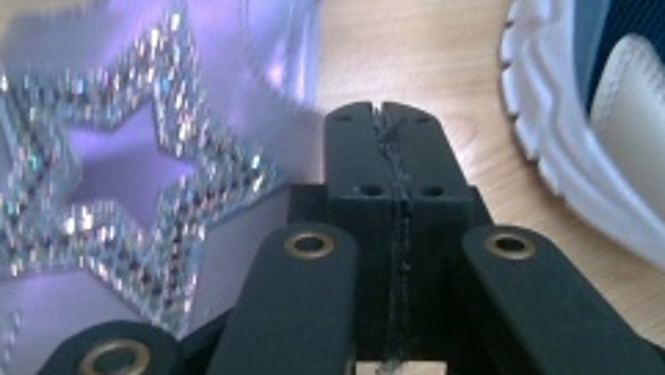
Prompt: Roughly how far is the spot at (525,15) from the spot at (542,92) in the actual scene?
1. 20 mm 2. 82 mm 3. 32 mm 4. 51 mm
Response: 3.

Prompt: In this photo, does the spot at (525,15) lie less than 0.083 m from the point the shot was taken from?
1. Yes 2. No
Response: 2.

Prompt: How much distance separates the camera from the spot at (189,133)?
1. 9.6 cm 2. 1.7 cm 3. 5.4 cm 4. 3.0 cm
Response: 1.

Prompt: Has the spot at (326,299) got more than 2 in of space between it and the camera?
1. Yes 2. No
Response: 1.

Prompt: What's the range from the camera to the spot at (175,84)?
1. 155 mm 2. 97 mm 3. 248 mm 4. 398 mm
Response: 2.

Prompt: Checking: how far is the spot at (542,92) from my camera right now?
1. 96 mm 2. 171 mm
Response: 2.

